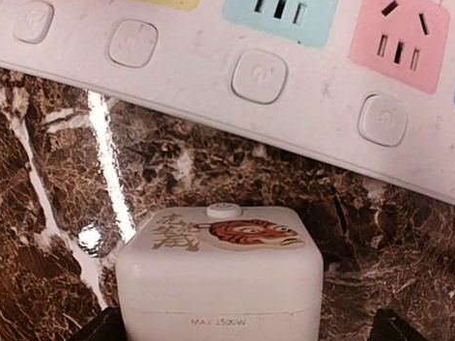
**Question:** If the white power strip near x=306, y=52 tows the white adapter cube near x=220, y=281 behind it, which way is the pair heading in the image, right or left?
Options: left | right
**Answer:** right

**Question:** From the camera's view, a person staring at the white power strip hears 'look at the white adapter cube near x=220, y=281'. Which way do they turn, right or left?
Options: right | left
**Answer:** left

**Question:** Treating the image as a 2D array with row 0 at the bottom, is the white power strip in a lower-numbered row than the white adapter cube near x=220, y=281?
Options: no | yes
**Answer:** no

